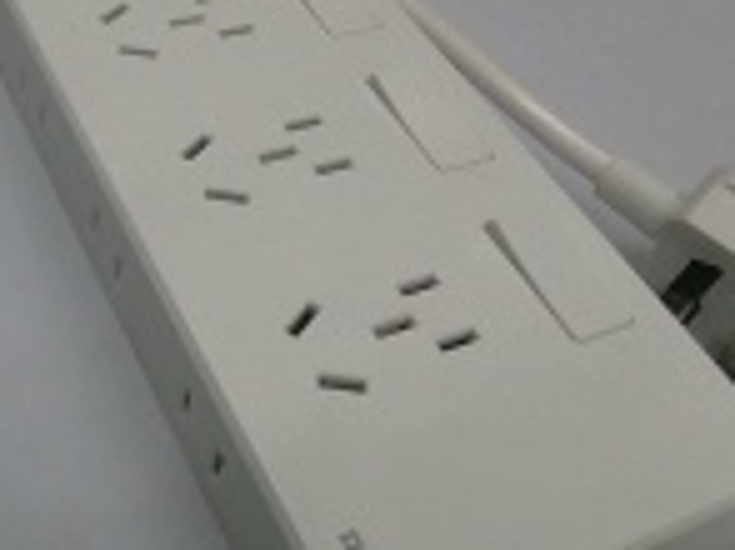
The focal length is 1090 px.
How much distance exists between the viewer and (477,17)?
0.29 m

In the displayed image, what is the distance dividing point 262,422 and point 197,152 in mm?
60

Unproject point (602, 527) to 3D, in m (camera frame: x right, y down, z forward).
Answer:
(0.035, 0.038, 0.172)

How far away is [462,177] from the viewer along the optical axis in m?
0.21

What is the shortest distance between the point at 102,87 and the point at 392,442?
0.09 meters

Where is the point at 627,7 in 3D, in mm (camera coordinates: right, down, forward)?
(72, -76, 310)

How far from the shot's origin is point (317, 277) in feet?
0.63

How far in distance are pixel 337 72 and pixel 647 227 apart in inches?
2.80

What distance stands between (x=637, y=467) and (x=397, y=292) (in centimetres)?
4.8

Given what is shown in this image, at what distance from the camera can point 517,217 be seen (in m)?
0.21

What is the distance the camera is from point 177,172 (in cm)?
20.1

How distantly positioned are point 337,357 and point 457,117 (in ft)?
0.22

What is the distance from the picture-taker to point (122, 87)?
21.3 cm

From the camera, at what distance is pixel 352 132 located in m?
0.22

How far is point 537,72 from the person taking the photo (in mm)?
281

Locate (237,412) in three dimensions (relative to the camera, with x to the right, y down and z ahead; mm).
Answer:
(-21, 21, 171)

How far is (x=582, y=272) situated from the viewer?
8.02 inches

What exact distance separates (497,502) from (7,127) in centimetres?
13.4
